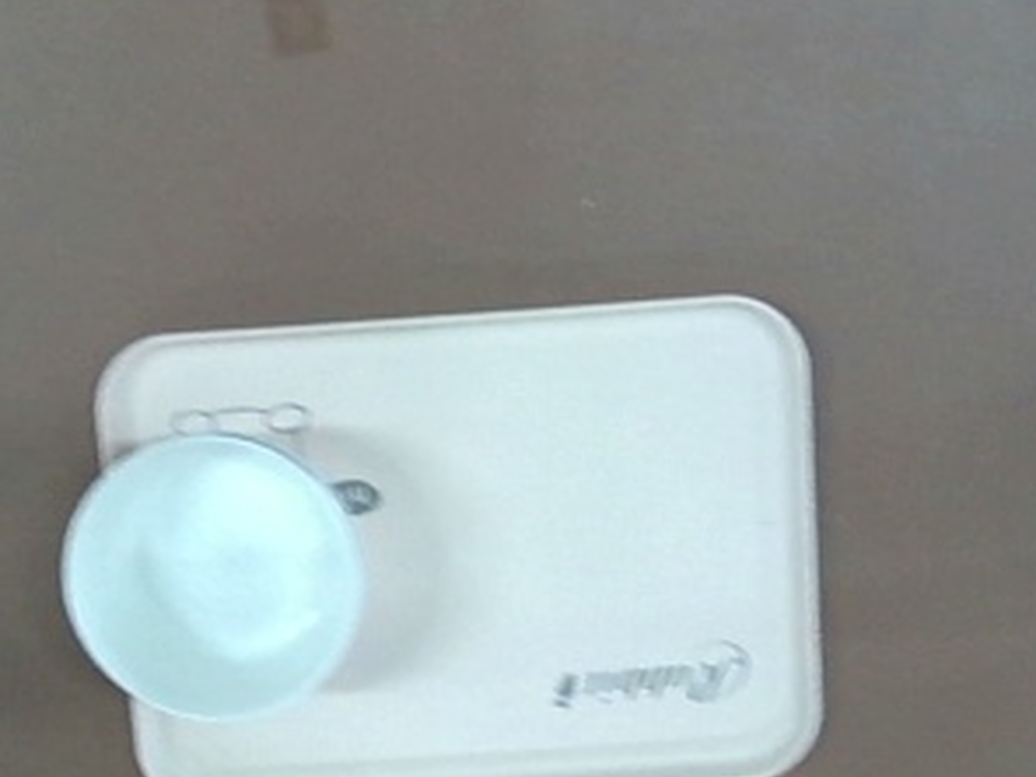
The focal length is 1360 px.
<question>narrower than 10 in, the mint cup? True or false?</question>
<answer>true</answer>
